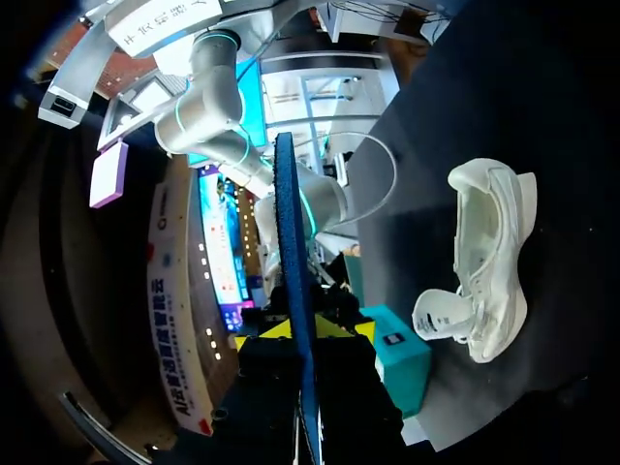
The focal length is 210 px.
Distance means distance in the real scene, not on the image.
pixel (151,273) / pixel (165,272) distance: 51cm
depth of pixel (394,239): 60cm
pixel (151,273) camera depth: 464cm
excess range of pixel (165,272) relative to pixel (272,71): 338cm
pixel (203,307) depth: 587cm
